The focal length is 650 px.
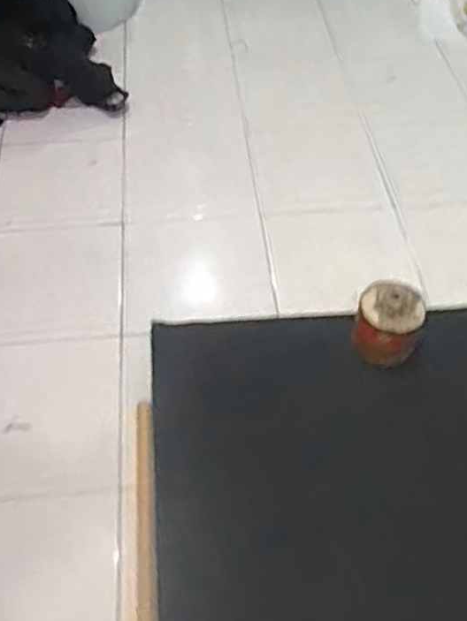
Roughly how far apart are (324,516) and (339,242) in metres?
0.757

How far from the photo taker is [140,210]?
198.4 cm

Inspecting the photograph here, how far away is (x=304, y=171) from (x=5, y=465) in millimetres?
1267

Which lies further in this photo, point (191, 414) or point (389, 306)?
point (191, 414)

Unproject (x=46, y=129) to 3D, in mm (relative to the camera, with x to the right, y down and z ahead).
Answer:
(-624, -605, 2147)

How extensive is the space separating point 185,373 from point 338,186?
793mm

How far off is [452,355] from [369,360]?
11.28 inches

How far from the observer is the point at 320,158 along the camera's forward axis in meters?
2.143

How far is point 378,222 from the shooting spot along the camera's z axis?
6.330ft

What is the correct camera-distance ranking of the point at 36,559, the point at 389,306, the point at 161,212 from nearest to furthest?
the point at 36,559 < the point at 389,306 < the point at 161,212

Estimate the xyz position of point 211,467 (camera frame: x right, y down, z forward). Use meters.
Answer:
(-0.058, 0.412, 1.737)

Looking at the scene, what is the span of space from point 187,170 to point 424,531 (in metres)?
1.270

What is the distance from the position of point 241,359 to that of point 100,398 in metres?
0.364

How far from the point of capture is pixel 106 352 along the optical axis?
1.663 metres

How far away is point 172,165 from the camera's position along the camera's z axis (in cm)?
210.3

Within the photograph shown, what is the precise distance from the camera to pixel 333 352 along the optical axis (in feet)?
5.201

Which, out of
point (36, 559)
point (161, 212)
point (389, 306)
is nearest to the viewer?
point (36, 559)

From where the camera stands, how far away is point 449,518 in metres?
1.746

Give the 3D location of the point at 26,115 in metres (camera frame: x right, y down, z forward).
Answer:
(-0.705, -0.664, 2.183)

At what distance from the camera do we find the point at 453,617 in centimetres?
170.8

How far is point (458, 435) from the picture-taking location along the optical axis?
1751 millimetres

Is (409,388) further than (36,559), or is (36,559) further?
(409,388)
